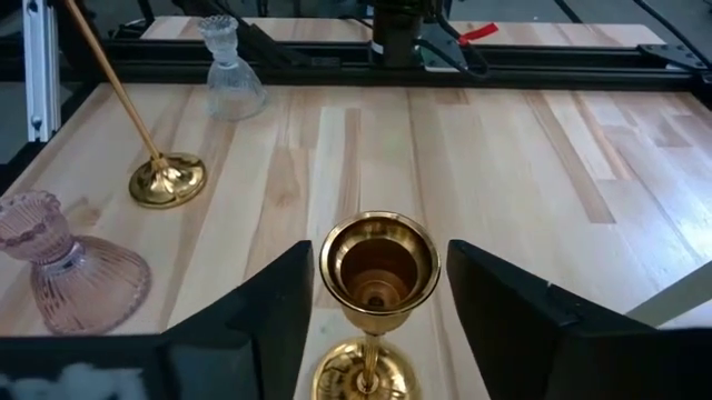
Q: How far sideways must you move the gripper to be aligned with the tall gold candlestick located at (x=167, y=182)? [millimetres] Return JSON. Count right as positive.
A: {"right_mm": -178}
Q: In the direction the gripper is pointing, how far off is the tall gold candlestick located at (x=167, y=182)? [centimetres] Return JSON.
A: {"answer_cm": 20.9}
